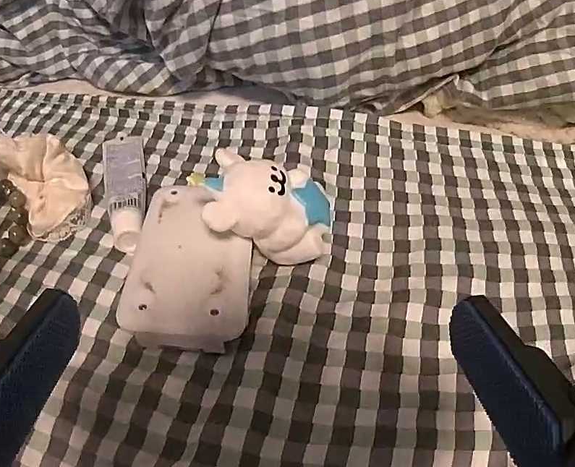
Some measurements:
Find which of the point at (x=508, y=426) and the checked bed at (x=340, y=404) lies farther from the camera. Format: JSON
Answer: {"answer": "checked bed at (x=340, y=404)"}
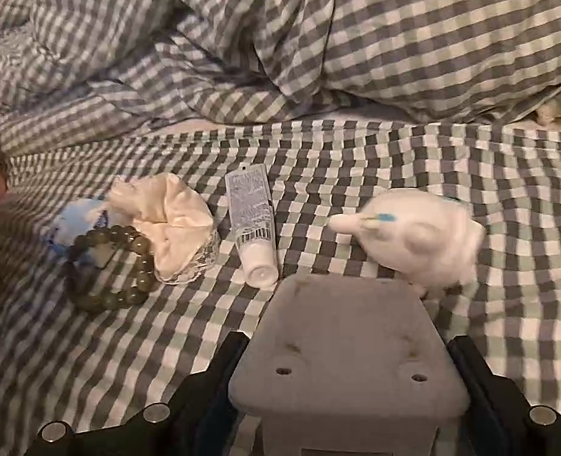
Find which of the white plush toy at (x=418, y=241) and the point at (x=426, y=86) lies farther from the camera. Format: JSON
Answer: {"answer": "point at (x=426, y=86)"}
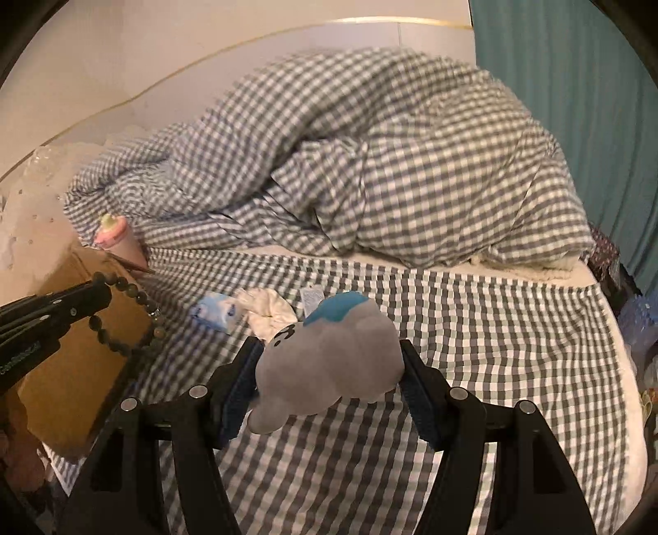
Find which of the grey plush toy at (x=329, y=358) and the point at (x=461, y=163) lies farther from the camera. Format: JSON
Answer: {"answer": "point at (x=461, y=163)"}
